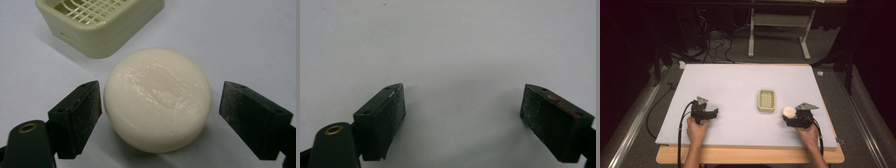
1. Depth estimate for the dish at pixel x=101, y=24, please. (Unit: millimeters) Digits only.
121
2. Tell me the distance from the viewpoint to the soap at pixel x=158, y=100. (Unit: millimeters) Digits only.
83
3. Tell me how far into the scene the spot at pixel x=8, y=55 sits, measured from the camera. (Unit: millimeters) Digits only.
148
